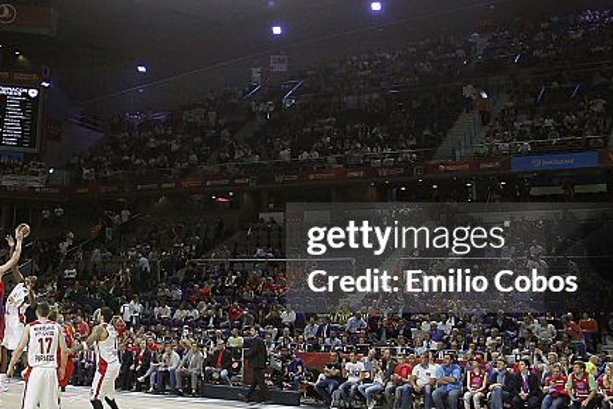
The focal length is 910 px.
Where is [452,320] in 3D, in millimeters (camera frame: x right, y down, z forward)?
(2958, 2377, 20324)

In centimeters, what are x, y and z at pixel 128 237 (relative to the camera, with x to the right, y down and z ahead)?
(-631, 119, 3197)

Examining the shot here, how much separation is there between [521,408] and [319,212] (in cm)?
1159

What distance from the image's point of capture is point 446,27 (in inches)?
1262

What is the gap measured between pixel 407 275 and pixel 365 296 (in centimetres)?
127

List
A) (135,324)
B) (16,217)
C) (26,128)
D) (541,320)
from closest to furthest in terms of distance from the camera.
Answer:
(541,320) < (135,324) < (26,128) < (16,217)

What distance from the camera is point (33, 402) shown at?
8.87 meters

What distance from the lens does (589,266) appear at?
2019cm

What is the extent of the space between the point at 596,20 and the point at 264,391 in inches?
686

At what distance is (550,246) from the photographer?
21044mm

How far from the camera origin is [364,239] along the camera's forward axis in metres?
24.2

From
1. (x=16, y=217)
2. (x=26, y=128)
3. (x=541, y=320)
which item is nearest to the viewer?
(x=541, y=320)

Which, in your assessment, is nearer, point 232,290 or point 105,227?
point 232,290

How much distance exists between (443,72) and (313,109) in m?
4.45

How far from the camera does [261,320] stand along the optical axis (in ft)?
73.2

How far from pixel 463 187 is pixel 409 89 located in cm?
443

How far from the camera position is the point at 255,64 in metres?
34.9

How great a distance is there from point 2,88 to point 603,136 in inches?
716

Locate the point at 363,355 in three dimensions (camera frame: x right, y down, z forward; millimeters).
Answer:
(1057, 3002, 19224)

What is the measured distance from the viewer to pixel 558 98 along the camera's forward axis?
27795 mm

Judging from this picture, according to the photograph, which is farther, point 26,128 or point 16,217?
point 16,217

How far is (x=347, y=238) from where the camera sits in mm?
24860

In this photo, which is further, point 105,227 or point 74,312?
point 105,227
